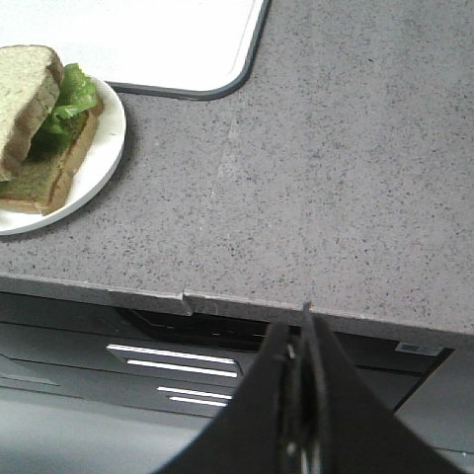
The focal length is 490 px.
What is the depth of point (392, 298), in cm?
36.3
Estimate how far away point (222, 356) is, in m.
0.600
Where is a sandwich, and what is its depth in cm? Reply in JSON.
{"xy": [39, 108], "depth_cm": 37.8}
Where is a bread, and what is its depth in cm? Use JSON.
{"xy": [20, 78], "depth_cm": 39.1}
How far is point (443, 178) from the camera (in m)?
0.417
